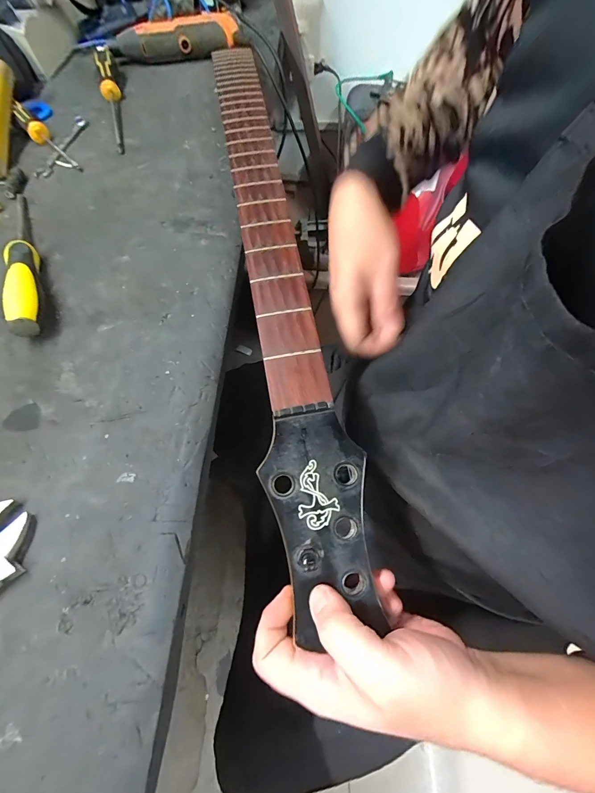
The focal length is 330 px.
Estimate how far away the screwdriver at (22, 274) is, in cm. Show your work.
Edges: (22, 194), (20, 336)
Physical size across the view ~ 15.3 cm
Size in pixels = sqrt((22 - 20)**2 + (336 - 194)**2) = 142 px
Distance = focal length * physical size / size in pixels = 330 * 15.3 / 142 = 35.6 cm
